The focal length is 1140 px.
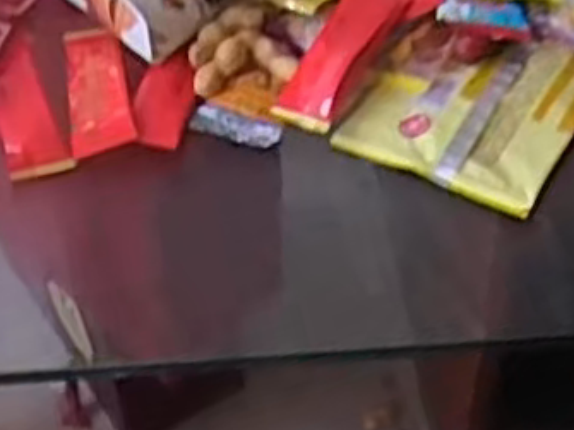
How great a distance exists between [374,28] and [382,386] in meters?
0.45

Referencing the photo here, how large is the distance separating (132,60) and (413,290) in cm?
48.5

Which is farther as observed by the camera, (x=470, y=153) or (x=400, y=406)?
(x=400, y=406)

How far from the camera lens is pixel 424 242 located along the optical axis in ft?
3.30

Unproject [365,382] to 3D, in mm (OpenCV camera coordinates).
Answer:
(65, 139, 961)

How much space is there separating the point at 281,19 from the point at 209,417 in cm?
47.3

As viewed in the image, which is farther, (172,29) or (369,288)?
(369,288)

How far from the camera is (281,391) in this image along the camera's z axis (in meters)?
0.97

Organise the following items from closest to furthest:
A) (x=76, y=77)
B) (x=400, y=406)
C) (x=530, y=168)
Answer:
(x=530, y=168) < (x=76, y=77) < (x=400, y=406)

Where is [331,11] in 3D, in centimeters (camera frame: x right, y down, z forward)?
(2.3, -10.6, 59.2)

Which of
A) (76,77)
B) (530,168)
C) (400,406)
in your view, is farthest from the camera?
(400,406)

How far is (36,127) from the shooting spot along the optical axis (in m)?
0.56

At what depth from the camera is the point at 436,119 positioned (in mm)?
560

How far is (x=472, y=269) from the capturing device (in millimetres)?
996

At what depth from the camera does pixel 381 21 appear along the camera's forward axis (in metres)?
0.58

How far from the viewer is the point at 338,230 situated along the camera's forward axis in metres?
1.00

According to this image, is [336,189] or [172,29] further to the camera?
[336,189]

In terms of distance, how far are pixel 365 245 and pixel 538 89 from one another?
45.2cm

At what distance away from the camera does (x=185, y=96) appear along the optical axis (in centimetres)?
57.9

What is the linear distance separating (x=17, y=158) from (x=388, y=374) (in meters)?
0.48

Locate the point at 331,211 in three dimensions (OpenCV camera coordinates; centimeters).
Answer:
(3.9, -0.3, 100.3)

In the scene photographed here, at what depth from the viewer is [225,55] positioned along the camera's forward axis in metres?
0.58

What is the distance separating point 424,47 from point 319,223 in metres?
0.43
